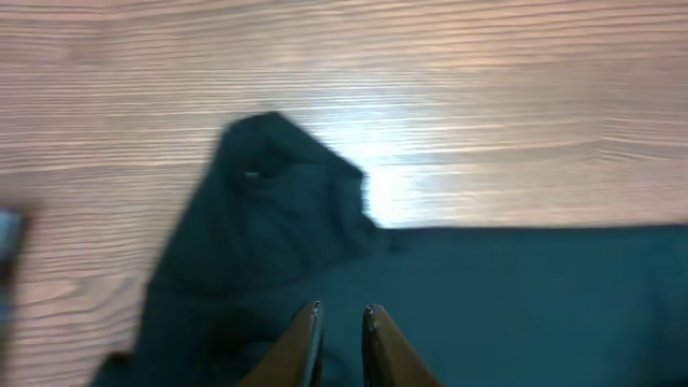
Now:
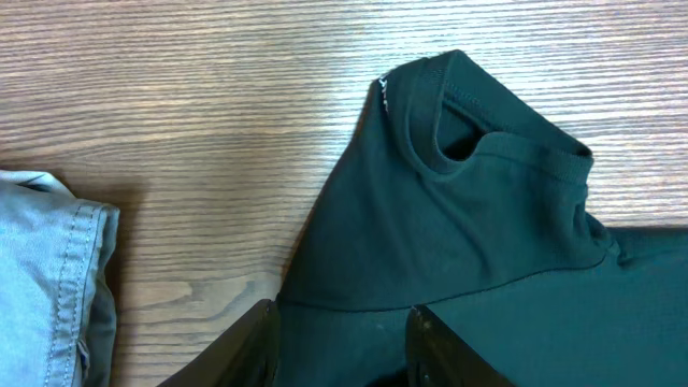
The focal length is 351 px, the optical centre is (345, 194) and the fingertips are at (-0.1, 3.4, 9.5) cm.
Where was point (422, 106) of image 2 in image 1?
[250, 146]
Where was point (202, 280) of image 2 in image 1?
[85, 278]
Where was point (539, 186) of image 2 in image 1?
[332, 200]
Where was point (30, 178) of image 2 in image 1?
out of view
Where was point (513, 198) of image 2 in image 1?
[316, 209]
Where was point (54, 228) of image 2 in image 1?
out of view
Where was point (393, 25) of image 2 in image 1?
[236, 94]
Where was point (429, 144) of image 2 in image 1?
[253, 171]
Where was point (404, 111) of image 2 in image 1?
[239, 149]
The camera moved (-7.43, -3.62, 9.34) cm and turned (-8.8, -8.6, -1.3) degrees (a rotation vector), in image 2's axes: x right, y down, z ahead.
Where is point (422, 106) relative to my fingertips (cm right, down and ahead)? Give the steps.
Match in image 1: (250, 146)
Lens distortion: small
Without the rotation = (250, 146) rotated by (8.8, 8.6, 1.3) degrees = (304, 90)
Shift in x = 304 - 422 = -118 px
Pixels from centre = 304 - 345 = -41 px
Depth = (focal length * move right - pixels from centre * move ahead) / shift = (351 * (-7.43) - (-41) * 9.34) / (-118) = (-2607.93 - (-382.94)) / (-118) = -2224.99 / (-118) = 18.9 cm
Right of the camera = (x - centre x) * depth / focal length = (422 - 345) * 18.9 / 351 = 4.1 cm
Down from the camera = (y - centre y) * depth / focal length = (106 - 194) * 18.9 / 351 = -4.7 cm
From the fingertips = (right, down, depth) - fingertips = (4.1, -4.7, 18.9) - (-0.1, 3.4, 9.5) = (4.2, -8.1, 9.4) cm
Between the fingers? no
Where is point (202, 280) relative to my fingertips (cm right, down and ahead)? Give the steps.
Match in image 1: (85, 278)
Lens distortion: small
Without the rotation = (85, 278) rotated by (8.8, 8.6, 1.3) degrees = (162, 213)
Shift in y = 213 - 280 = -67 px
Pixels from centre = 213 - 194 = 19 px
Depth = (focal length * move down - pixels from centre * move ahead) / shift = (351 * (-3.62) - 19 * 9.34) / (-67) = (-1270.62 - 177.46) / (-67) = -1448.08 / (-67) = 21.6 cm
Right of the camera = (x - centre x) * depth / focal length = (202 - 345) * 21.6 / 351 = -8.8 cm
Down from the camera = (y - centre y) * depth / focal length = (280 - 194) * 21.6 / 351 = 5.3 cm
From the fingertips = (right, down, depth) - fingertips = (-8.8, 5.3, 21.6) - (-0.1, 3.4, 9.5) = (-8.7, 1.9, 12.1) cm
Between the fingers? no
